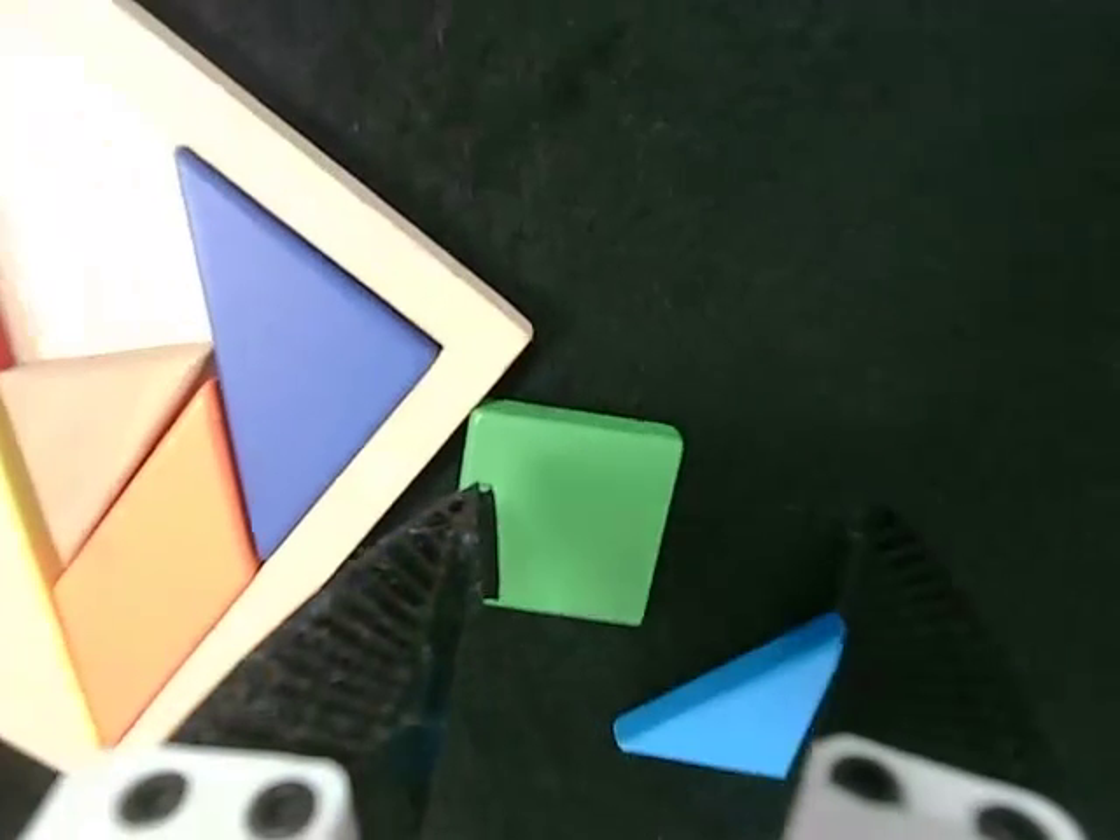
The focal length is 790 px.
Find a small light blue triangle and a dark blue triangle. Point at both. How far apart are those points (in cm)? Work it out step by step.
Small light blue triangle: at (734, 702), depth ~ 14.9 cm
Dark blue triangle: at (300, 368), depth ~ 12.7 cm
Gap in the image plane ~ 9.6 cm
Depth gap = 14.9 - 12.7 = 2.2 cm
Total distance = sqrt(gap in the image plane**2 + depth gap**2) = sqrt(9.6**2 + 2.2**2) = 9.8 cm
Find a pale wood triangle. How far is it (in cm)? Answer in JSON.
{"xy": [98, 429], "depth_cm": 13.2}
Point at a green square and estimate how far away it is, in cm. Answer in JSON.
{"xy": [569, 508], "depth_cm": 13.3}
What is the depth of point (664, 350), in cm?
13.5
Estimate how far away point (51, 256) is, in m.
0.125
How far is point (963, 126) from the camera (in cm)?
12.6
